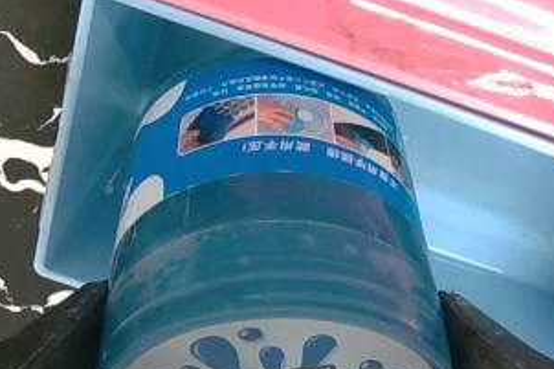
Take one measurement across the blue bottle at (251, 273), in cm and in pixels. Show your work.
Physical size: about 5.8 cm
Edges: (112, 256), (436, 297)
Size in pixels = sqrt((436 - 112)^2 + (297 - 256)^2) = 327 px
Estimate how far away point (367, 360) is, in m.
0.11
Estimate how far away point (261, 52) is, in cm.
14.9
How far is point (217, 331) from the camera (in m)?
0.11
